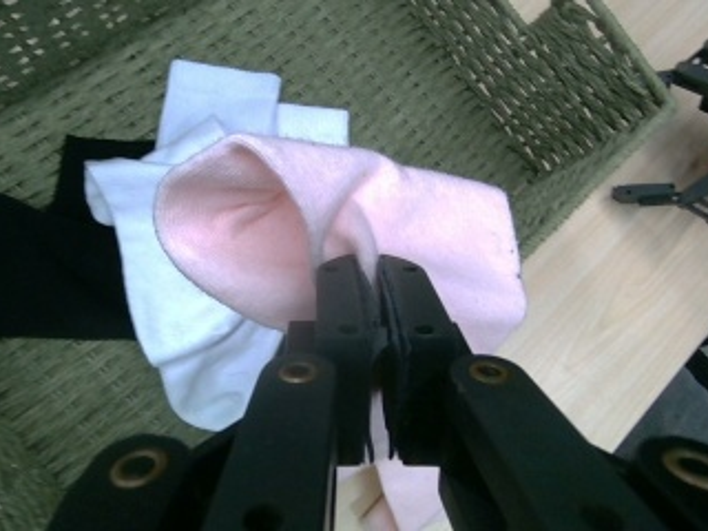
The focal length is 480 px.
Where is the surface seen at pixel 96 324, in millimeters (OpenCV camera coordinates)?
(-149, 34, 267)

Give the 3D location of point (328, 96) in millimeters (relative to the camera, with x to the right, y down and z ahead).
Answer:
(-18, -118, 335)

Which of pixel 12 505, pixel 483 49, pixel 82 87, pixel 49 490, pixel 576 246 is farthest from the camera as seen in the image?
pixel 576 246

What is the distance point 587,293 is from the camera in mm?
383

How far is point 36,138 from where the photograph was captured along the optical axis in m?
0.276

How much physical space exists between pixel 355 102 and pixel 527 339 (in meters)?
0.213

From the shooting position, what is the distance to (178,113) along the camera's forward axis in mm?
293

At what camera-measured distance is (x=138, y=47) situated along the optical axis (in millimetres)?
300

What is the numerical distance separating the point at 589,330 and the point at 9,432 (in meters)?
0.392

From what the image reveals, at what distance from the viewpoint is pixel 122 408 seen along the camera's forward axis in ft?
0.891

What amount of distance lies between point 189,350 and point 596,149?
26.6 cm

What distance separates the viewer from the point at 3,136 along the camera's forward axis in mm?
271

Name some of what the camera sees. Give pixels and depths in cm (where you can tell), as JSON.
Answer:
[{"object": "white socks", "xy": [184, 321], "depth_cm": 24.5}, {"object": "pink sock", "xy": [383, 237]}]

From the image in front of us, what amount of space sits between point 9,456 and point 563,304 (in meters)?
0.369

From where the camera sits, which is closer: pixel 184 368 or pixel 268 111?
pixel 184 368

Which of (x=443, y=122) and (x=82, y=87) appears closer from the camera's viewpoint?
(x=82, y=87)

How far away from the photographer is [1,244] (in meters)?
0.249

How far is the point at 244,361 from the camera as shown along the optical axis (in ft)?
0.907
